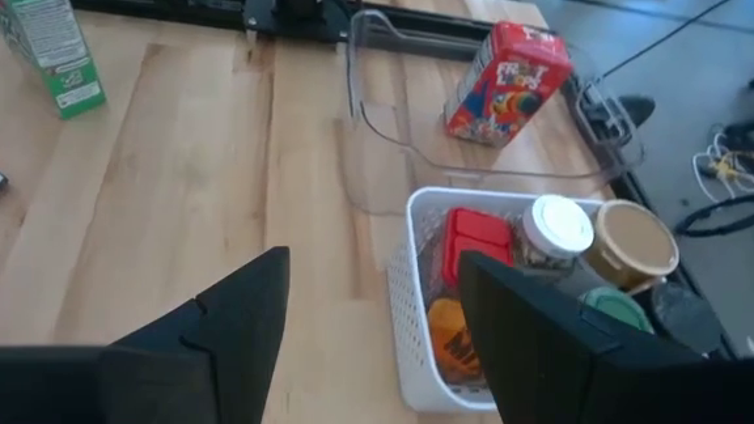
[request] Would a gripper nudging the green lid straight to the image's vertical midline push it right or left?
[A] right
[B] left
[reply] B
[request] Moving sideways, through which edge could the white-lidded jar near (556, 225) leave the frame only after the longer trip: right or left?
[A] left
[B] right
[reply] A
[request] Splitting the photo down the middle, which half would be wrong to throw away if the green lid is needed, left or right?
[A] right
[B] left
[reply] A
